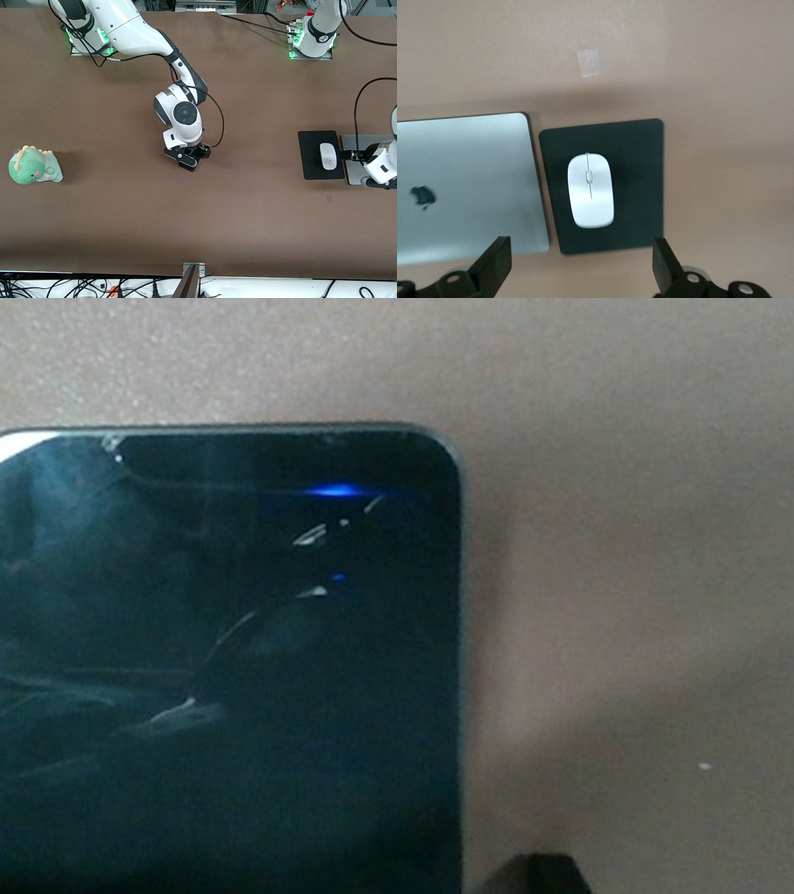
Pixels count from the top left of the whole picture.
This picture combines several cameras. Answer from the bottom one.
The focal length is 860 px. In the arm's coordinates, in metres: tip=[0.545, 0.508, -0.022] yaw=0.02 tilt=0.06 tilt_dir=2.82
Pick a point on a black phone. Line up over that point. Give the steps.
Black phone: pixel (220, 693)
Spot straight below the gripper: (283, 875)
Gap right in the image ~ -0.005 m
Gap up in the image ~ 0.044 m
Image right, in the arm's axes = (cos(yaw), sin(yaw)) = (cos(0.02), sin(0.02)) = (1.000, 0.020)
Image up, in the arm's axes = (-sin(yaw), cos(yaw)) = (-0.020, 1.000)
Move = gap right * image right + gap up * image up = -0.005 * (1.000, 0.020) + 0.044 * (-0.020, 1.000) = (-0.006, 0.044) m
New position = tip + move = (0.545, 0.508) + (-0.006, 0.044) = (0.539, 0.552) m
Distance to move = sqrt((-0.006)**2 + 0.044**2) = 0.044 m
Lined up already (within 0.02 m)? 0.044 >= 0.02, so no
